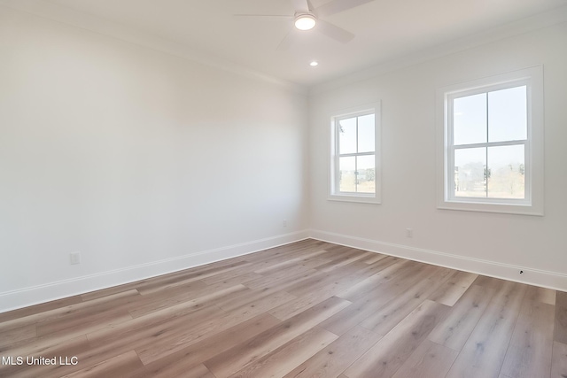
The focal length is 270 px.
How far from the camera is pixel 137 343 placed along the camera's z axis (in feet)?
6.31

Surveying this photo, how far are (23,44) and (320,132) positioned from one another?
3959mm

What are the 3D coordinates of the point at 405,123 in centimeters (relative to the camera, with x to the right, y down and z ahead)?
(174, -94, 384)

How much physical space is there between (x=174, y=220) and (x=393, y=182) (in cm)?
311

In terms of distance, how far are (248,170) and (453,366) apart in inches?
129

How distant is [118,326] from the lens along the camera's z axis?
2146mm

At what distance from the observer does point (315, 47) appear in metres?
3.39

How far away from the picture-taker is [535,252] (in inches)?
113

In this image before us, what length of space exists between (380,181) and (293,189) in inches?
59.3

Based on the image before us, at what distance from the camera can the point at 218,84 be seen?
379 centimetres

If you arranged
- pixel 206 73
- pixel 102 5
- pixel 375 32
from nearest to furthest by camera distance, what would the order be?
pixel 102 5
pixel 375 32
pixel 206 73

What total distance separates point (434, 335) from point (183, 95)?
11.9 feet

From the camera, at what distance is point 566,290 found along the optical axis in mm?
2686

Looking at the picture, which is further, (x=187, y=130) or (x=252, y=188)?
(x=252, y=188)

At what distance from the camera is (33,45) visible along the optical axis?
251cm

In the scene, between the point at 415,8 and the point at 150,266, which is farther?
the point at 150,266

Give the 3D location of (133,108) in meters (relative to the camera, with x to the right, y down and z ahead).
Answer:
(-1.71, -0.92, 3.07)

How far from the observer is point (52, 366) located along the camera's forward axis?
1694mm

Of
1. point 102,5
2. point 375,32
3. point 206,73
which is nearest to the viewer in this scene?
point 102,5

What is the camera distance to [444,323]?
215 cm

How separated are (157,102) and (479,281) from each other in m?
4.24

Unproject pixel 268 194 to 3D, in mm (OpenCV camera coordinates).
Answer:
(-243, 88, 4469)

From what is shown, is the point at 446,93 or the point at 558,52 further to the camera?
the point at 446,93
